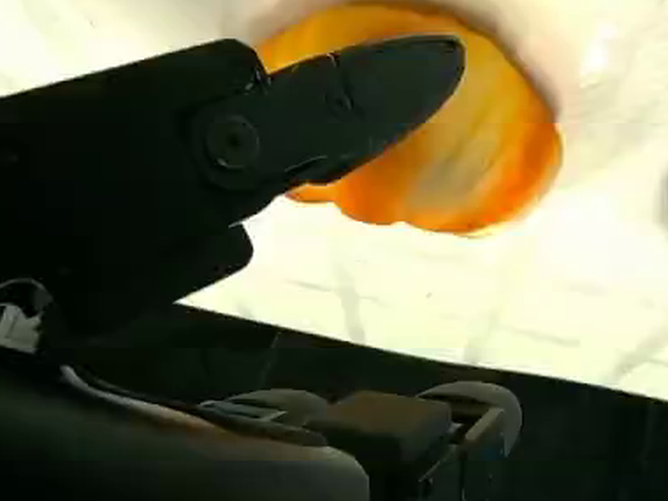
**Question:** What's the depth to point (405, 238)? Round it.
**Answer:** 32 cm

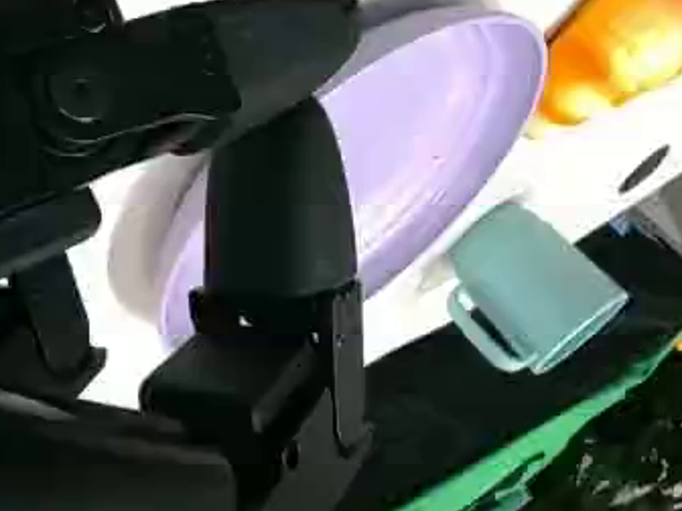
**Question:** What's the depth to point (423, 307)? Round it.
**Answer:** 61 cm

